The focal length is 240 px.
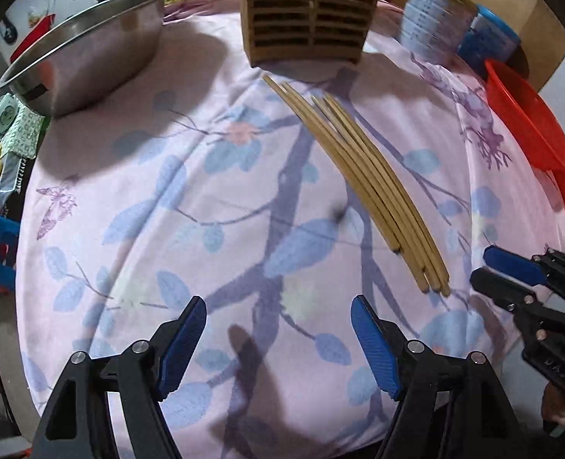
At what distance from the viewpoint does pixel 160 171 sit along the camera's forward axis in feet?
0.55

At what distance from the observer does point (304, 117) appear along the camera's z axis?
19.5 centimetres

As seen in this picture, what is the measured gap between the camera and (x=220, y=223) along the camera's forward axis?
15.5 centimetres

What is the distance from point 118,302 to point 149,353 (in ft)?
0.31

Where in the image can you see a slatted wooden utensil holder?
[307, 22]

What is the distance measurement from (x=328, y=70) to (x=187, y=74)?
16.3 centimetres

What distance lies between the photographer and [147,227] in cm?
15.1

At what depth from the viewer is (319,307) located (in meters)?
0.14

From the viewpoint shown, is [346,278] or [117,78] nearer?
[346,278]

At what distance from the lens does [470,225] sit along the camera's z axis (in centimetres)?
17.0

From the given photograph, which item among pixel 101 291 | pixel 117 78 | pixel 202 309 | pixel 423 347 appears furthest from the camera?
pixel 117 78

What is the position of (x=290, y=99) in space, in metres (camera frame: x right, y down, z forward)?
(0.008, -0.124, 0.202)

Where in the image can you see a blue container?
(489,38)

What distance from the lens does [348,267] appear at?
151mm

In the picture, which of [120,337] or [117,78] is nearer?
[120,337]

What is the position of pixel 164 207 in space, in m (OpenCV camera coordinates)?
(-0.086, -0.016, 0.157)

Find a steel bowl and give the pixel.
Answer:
[85,53]

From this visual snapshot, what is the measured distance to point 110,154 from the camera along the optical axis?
171 millimetres

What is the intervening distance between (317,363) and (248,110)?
0.681 ft

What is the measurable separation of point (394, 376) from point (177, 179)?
0.18 meters
